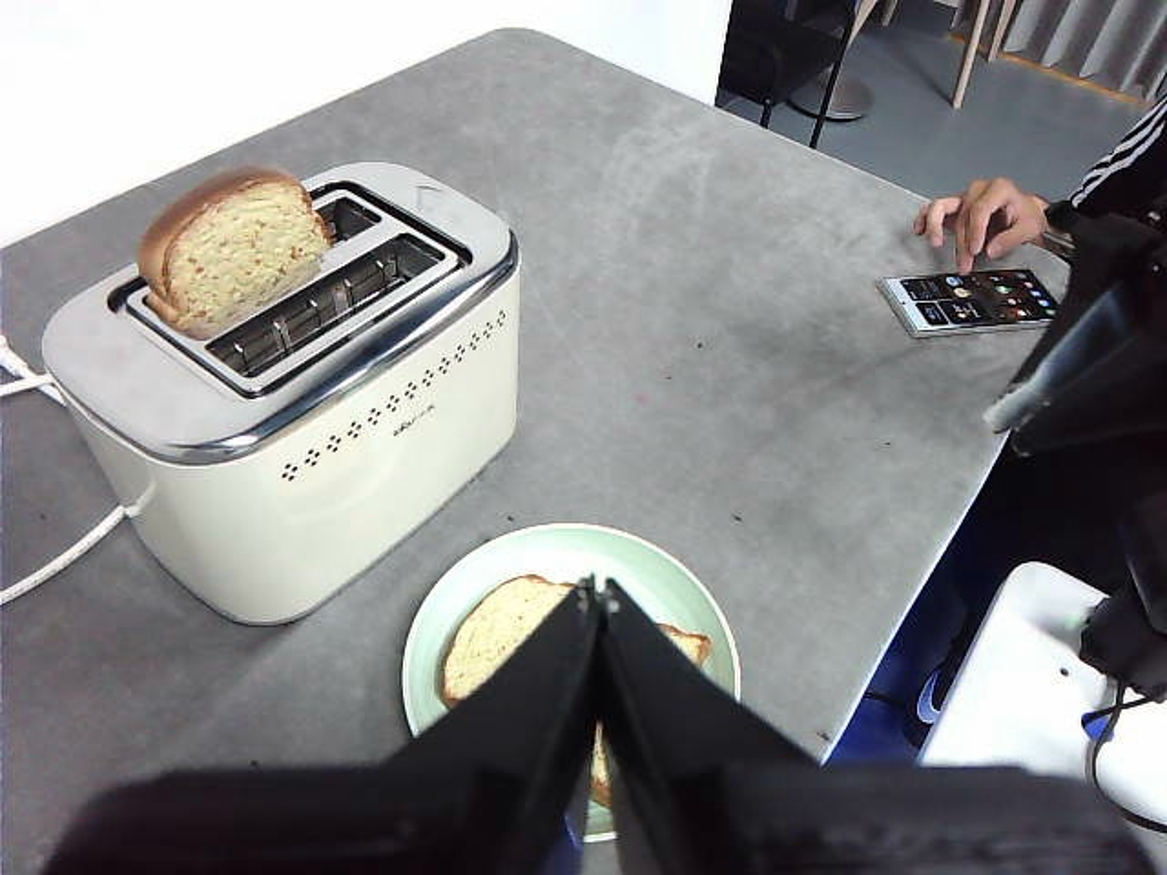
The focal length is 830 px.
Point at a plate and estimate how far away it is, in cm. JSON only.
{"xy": [560, 551], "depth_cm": 56.4}
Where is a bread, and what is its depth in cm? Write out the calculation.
Position in the image: (241, 241)
Opposite edges: (146, 298), (309, 198)
Size in pixels = √((309 - 146)² + (298 - 198)²) = 191 px
Actual size ≈ 10.2 cm
Distance from the camera = focal length · actual size / size in pixels = 830 · 10.2 / 191 = 44.3 cm
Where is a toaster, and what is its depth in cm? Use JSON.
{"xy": [274, 451], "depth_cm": 39.9}
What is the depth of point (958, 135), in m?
2.653
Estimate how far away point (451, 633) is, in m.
0.518
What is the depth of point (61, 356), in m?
0.415
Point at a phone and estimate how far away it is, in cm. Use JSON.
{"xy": [938, 305], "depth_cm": 77.9}
